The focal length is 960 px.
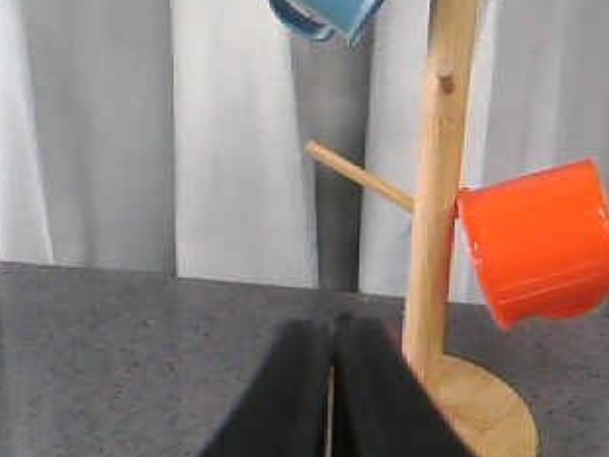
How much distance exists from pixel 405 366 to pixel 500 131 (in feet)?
1.75

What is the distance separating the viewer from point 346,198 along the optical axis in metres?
0.69

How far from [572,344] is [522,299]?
0.19 m

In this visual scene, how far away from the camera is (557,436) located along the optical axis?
551 mm

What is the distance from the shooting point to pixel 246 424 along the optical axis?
0.09 meters

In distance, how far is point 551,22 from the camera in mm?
584

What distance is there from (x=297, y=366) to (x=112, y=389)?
501mm

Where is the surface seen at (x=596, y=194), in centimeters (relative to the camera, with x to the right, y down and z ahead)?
(14.0, -1.6, 45.9)

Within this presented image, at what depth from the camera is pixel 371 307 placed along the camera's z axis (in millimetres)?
673

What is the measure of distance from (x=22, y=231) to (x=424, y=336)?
0.33 meters

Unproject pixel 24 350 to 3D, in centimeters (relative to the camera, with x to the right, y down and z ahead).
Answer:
(-17.4, 7.5, 61.3)

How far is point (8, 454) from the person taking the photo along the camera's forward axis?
0.53 m

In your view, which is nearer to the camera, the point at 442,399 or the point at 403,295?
the point at 442,399

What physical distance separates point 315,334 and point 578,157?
1.843 feet

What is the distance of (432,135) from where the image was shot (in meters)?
0.46

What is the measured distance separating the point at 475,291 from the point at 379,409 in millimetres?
595

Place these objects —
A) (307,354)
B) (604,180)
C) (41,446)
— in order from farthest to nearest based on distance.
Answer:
1. (604,180)
2. (41,446)
3. (307,354)

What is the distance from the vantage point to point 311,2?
0.44 metres

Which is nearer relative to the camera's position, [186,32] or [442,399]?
[442,399]

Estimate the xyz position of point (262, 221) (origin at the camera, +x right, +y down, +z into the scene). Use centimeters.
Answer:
(-2.9, -0.5, 67.4)

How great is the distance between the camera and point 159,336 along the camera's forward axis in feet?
2.07

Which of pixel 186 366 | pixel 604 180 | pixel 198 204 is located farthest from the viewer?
pixel 198 204

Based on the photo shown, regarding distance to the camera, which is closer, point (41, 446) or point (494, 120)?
point (41, 446)
